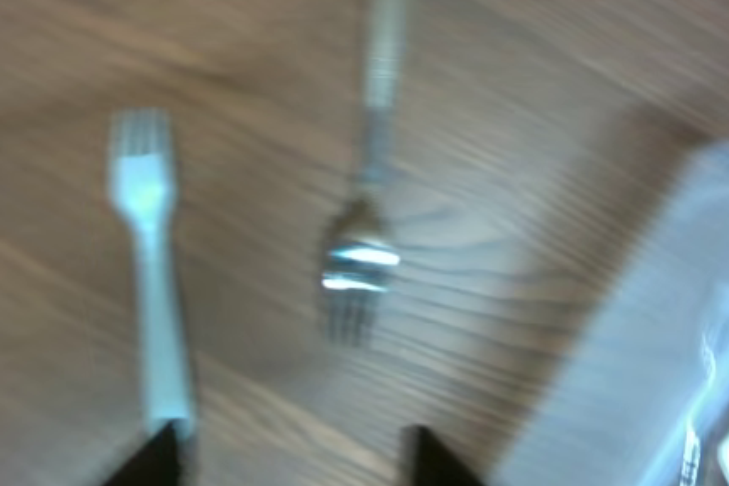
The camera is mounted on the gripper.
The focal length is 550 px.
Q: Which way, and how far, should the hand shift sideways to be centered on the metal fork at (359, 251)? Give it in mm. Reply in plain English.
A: The left/right displacement of the metal fork at (359, 251) relative to the tool tip is 29 millimeters to the right.
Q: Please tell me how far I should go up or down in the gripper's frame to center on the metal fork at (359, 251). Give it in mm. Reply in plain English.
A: The TCP, moving up or down in gripper coordinates to center on the metal fork at (359, 251), needs to go 45 millimeters down.
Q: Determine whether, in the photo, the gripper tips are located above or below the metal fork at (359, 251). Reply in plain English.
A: In the photo, the gripper tips are below the metal fork at (359, 251).
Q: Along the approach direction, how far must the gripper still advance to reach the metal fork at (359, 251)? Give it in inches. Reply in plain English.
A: The axial distance from the jaws to the metal fork at (359, 251) is 6.6 inches.
